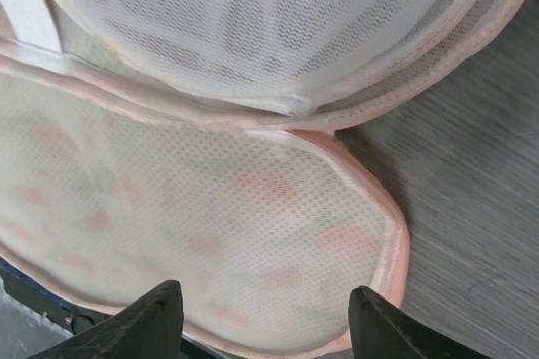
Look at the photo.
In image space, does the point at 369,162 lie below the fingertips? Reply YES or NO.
NO.
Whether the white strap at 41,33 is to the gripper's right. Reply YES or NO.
NO.
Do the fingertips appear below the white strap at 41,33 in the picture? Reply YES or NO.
YES.
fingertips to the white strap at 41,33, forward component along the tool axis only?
10.3 cm.
